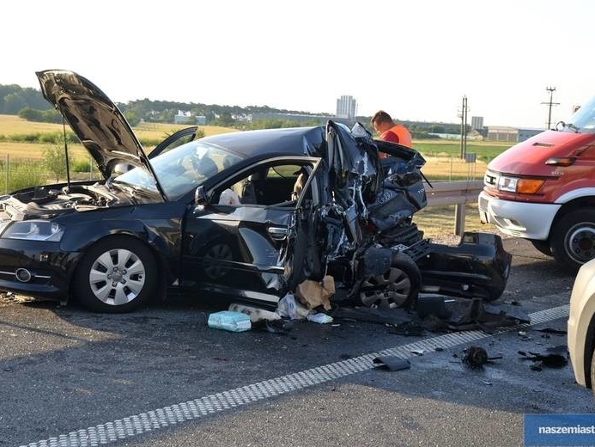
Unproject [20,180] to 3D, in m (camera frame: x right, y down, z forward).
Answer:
(-7.31, -1.14, 19.82)

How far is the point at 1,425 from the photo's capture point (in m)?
3.99

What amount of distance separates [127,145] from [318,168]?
179 cm

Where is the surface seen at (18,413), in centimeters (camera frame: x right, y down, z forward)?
(-154, 105, 416)

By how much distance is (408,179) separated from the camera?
7.79 meters

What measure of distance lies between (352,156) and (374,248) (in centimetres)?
88

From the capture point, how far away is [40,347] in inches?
212

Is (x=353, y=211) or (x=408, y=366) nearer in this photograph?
(x=408, y=366)

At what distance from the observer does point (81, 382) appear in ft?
15.4

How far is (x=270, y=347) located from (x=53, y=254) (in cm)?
197

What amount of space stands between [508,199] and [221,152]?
3.96 m

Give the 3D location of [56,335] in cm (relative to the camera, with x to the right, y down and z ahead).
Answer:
(-182, 85, 567)

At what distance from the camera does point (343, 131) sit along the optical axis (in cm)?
706

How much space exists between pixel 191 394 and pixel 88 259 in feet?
6.88

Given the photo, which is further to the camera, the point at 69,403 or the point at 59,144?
the point at 59,144

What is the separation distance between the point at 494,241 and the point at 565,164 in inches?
75.8

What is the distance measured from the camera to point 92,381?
475cm

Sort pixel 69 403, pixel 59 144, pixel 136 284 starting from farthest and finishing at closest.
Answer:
pixel 59 144, pixel 136 284, pixel 69 403

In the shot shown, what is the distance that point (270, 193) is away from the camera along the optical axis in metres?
7.64

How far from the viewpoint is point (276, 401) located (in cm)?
453

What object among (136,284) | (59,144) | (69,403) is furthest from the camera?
(59,144)

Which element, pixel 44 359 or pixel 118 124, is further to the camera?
pixel 118 124

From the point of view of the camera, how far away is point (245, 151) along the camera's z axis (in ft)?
23.1
